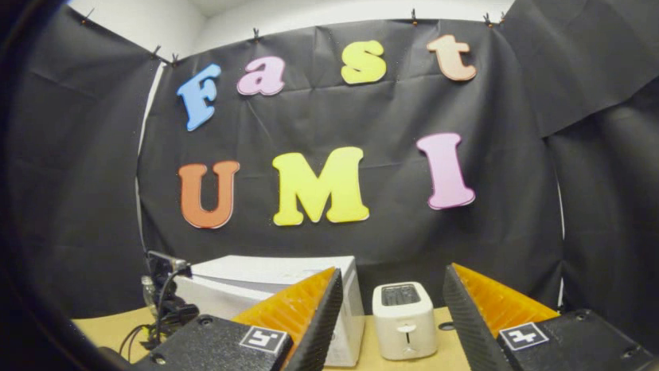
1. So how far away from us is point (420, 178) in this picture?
87.2 centimeters
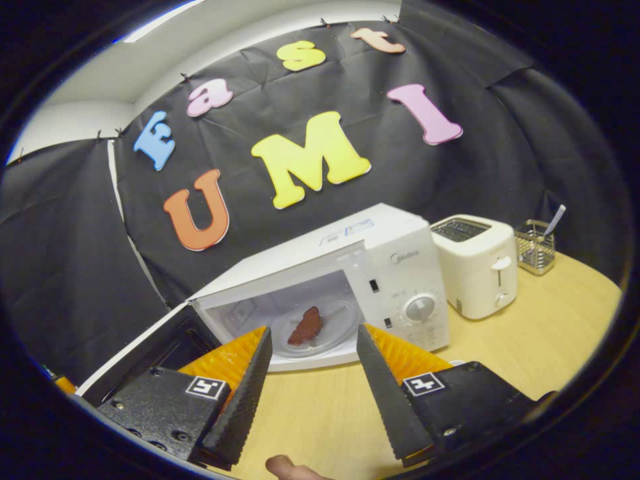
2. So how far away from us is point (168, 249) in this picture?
72.0 centimeters
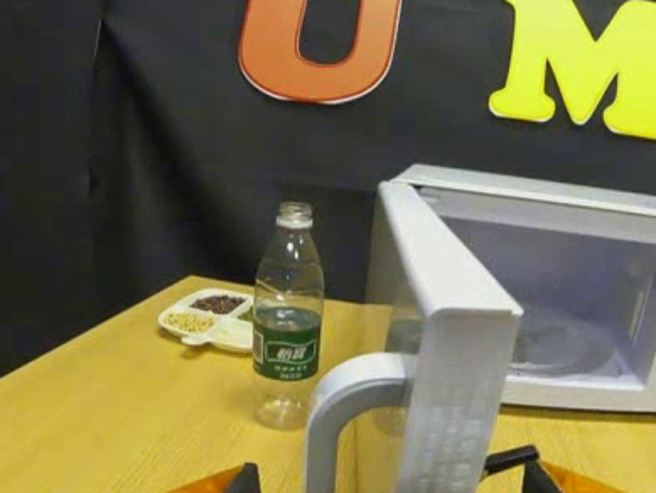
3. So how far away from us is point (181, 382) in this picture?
51.7 centimeters
